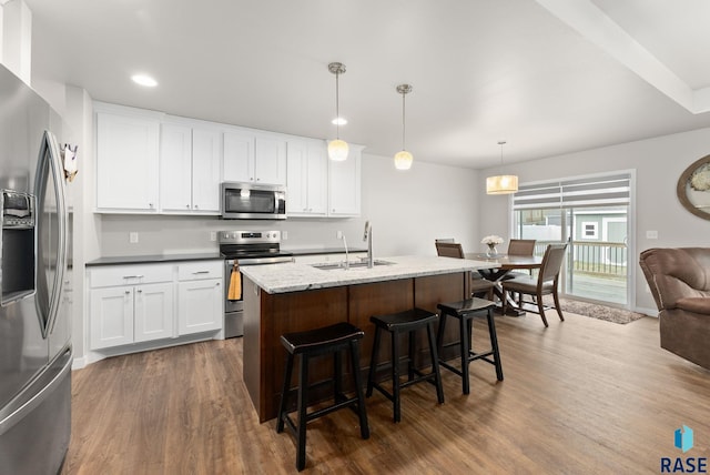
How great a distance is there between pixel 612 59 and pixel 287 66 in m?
2.36

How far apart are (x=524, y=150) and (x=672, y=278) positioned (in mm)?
2757

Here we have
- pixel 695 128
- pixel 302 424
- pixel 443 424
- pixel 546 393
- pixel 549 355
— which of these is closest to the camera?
pixel 302 424

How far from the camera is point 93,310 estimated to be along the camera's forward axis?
2834 millimetres

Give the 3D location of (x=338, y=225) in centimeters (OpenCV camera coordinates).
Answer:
(-25, -18, 497)

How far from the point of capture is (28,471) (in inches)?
47.1

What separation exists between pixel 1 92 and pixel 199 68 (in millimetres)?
1643

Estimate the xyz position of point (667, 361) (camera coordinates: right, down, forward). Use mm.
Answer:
(2786, 1104, 2838)

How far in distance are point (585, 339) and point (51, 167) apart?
14.8 feet

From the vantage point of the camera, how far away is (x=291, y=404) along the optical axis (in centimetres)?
208

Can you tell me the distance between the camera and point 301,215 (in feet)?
14.0

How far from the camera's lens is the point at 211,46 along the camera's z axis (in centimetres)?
219

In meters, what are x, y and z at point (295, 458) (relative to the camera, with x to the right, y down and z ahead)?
(-0.31, 1.16, 1.67)

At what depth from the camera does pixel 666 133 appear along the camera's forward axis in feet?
13.6

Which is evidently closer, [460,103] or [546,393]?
[546,393]

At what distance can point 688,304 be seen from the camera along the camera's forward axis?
2.68 meters

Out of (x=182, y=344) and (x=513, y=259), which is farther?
(x=513, y=259)

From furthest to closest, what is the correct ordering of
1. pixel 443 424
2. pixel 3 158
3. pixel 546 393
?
pixel 546 393, pixel 443 424, pixel 3 158

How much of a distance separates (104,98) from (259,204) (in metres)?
1.74

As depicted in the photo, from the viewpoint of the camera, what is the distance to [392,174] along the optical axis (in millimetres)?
5531

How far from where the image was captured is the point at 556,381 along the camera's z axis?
2.48 meters

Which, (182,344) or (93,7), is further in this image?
(182,344)

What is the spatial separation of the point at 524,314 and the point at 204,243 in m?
4.28
